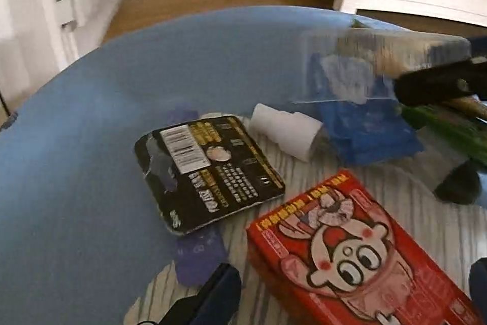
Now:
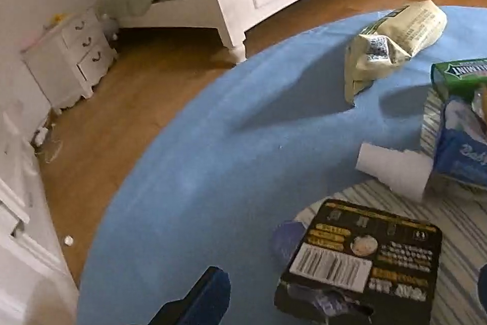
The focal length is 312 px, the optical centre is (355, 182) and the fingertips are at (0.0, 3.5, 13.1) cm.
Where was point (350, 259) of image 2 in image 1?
[199, 153]
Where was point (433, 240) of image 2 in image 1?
[269, 190]
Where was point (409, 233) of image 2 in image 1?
[259, 173]
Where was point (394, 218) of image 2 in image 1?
[261, 157]
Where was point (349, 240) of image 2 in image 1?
[213, 144]
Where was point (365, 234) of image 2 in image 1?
[228, 149]
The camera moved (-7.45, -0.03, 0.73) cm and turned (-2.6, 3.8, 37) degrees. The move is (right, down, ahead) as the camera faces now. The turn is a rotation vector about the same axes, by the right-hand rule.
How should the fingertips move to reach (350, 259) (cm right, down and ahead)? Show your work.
Match in image 1: (199, 153)
Lens distortion: too large to triangulate
Depth ~ 12.1 cm
Right of the camera = (x - centre x) * depth / focal length = (350 - 355) * 12.1 / 312 = -0.2 cm
Down from the camera = (y - centre y) * depth / focal length = (259 - 182) * 12.1 / 312 = 3.0 cm
Offset = (right, down, depth) - fingertips = (-0.2, 3.0, 12.1) - (0.0, 3.5, 13.1) = (-0.2, -0.5, -1.0) cm
Would closing now pinch that exact spot? yes
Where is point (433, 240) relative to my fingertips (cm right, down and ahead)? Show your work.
Match in image 1: (269, 190)
Lens distortion: small
With the camera's turn undone = (269, 190) rotated by (2.6, -3.8, -37) degrees = (266, 234)
Disparity in x = 266 - 433 = -167 px
Pixels from centre = 266 - 355 = -89 px
Depth = (focal length * move right - pixels from centre * move ahead) / disparity = (312 * (-7.45) - (-89) * 0.73) / (-167) = (-2324.4 - (-64.97)) / (-167) = -2259.43 / (-167) = 13.5 cm
Right of the camera ~ 3.5 cm
Down from the camera ~ 2.6 cm
Offset = (right, down, depth) - fingertips = (3.5, 2.6, 13.5) - (0.0, 3.5, 13.1) = (3.5, -0.9, 0.4) cm
Would closing now pinch that exact spot? maybe
